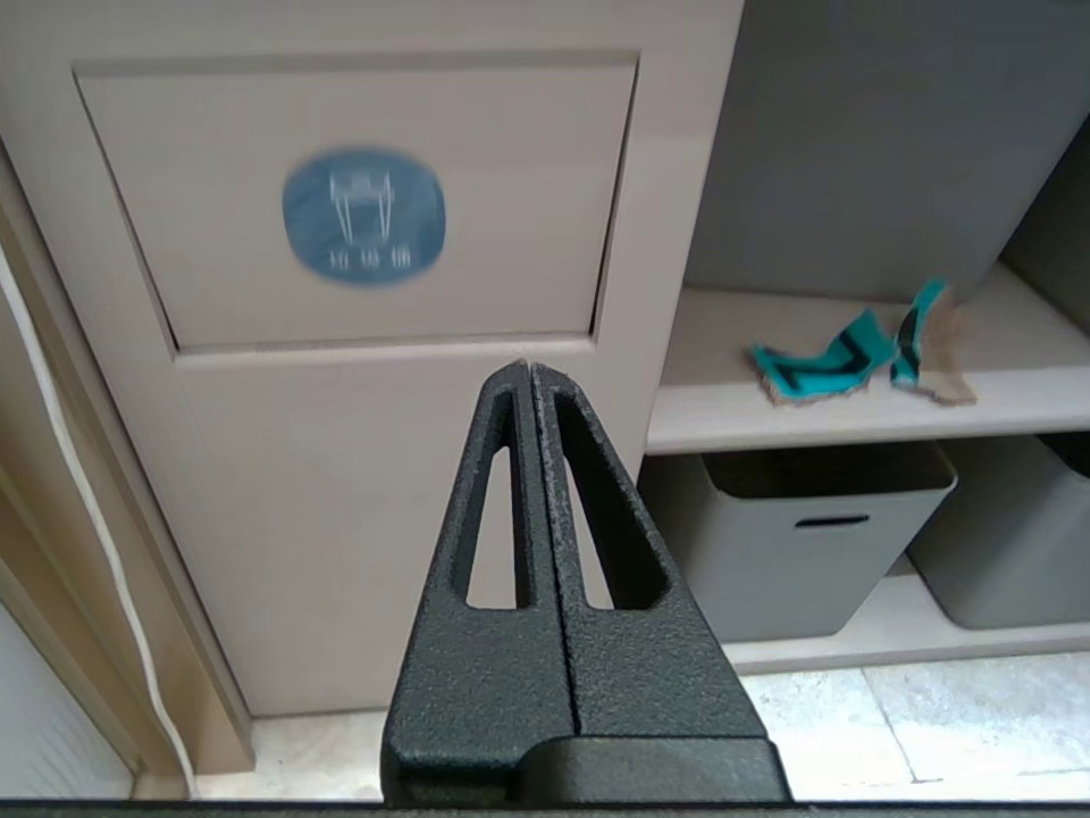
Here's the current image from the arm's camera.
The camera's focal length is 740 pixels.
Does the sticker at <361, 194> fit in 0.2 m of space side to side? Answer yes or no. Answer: Yes.
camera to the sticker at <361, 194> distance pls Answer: 0.45 m.
